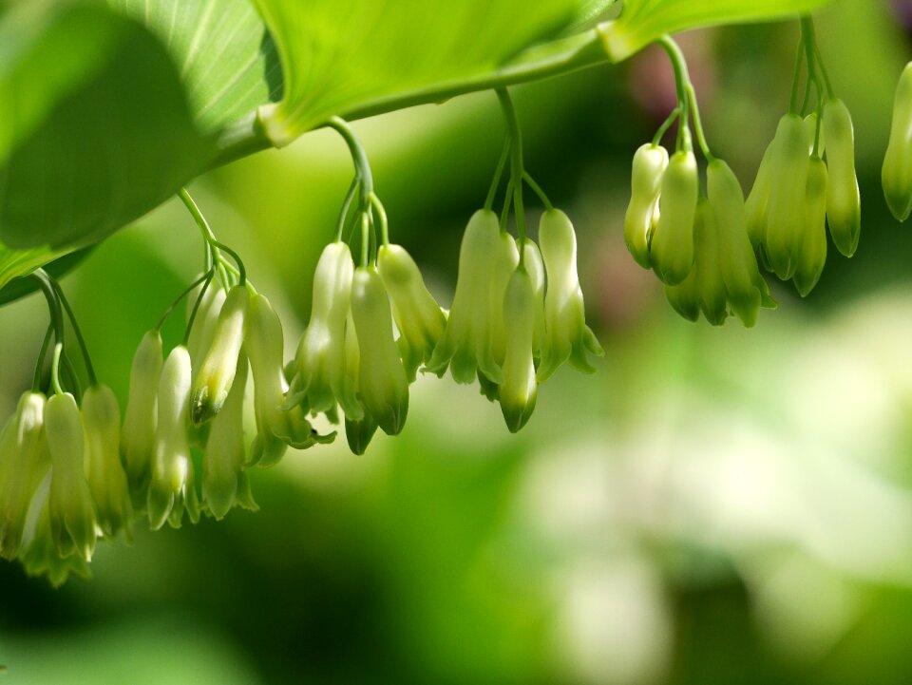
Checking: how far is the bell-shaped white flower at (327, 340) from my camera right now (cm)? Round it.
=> 17 cm
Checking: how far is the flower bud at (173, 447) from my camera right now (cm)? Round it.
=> 17 cm
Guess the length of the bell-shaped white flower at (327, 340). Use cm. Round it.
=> 2 cm
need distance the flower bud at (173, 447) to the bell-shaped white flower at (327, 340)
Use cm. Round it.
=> 2 cm
